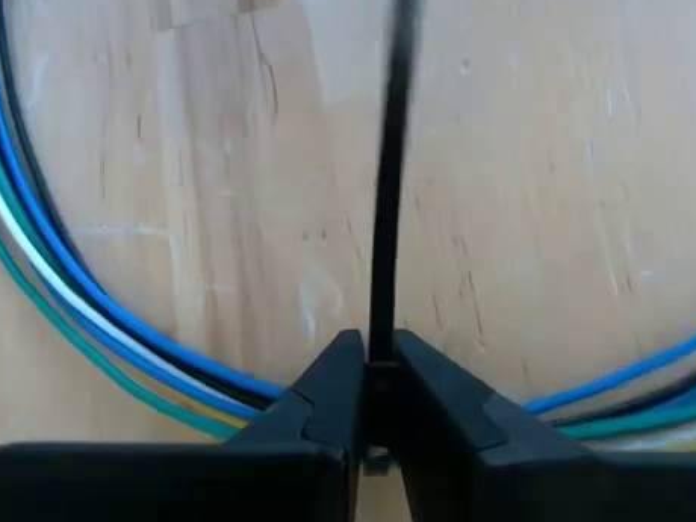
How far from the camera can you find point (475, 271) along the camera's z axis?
110 mm

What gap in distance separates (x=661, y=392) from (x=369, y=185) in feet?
0.250

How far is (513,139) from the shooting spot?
0.117 meters

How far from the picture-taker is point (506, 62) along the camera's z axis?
122 millimetres

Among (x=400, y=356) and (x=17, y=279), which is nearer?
(x=400, y=356)

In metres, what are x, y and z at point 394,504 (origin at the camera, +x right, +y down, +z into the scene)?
(0.009, 0.050, 0.099)

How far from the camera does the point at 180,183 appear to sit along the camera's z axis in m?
0.119

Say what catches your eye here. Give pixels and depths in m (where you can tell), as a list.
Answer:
- cables [41, 280]
- ziptie [383, 174]: 0.117 m

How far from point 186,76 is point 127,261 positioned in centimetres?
5.0

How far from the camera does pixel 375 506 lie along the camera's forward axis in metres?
0.099

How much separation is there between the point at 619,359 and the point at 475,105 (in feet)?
0.217

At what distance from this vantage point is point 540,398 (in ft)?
0.336

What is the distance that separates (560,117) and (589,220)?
2.6cm

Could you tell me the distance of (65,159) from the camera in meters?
0.122

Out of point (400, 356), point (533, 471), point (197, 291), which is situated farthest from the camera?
point (197, 291)

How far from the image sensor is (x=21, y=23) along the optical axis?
0.132 metres

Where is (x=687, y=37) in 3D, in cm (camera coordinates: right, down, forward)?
(8.2, -5.4, 12.2)

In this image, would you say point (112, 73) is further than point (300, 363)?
Yes
